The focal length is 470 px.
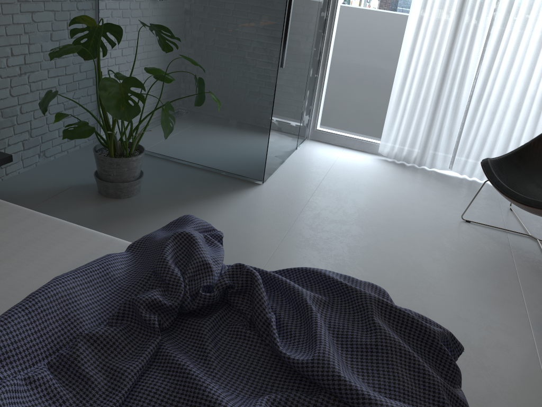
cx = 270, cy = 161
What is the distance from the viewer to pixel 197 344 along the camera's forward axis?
3.79 ft

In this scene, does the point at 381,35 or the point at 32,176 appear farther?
the point at 381,35

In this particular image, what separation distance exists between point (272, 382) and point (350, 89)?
11.1 ft

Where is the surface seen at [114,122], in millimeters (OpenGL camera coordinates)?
(-904, 225, -2703)

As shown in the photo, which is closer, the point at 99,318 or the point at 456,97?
the point at 99,318

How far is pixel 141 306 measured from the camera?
3.77 ft

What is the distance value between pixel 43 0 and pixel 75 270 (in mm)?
2245

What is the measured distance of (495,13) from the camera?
3495mm

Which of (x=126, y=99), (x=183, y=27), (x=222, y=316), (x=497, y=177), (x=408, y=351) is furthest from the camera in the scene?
(x=183, y=27)

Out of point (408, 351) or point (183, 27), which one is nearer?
point (408, 351)

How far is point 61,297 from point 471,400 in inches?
60.2

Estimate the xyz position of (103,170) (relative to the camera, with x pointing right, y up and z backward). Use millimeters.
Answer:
(-1003, -52, -2798)

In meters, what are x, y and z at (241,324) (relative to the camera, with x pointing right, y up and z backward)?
(-0.08, -0.42, -1.21)

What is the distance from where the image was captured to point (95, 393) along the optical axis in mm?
1001

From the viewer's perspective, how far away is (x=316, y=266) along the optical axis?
8.07ft

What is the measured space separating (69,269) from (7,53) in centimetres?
179

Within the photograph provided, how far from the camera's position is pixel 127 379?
1.02m

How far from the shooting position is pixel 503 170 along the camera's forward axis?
3.09 meters

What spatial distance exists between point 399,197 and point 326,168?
64 cm

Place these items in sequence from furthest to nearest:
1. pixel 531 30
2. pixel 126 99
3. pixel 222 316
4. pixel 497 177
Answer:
pixel 531 30 → pixel 497 177 → pixel 126 99 → pixel 222 316

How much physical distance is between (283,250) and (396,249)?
2.23ft

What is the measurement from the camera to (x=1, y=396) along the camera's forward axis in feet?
2.89

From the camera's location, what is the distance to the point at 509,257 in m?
2.81
